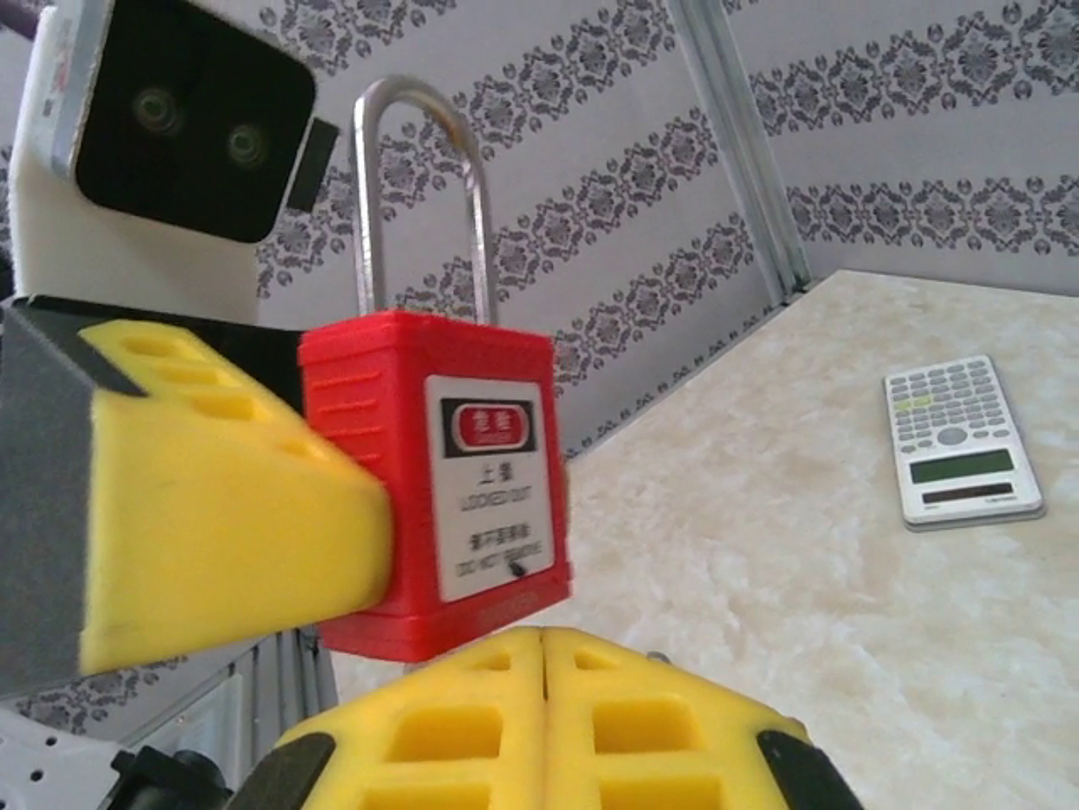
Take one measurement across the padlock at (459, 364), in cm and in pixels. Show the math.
True span ≈ 3.9 cm
Endpoints: (305, 377), (553, 357)
Apparent span = √((553 - 305)² + (377 - 357)²) = 249 px
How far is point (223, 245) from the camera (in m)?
0.15
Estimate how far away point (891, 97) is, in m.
0.59
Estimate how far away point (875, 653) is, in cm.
38.8
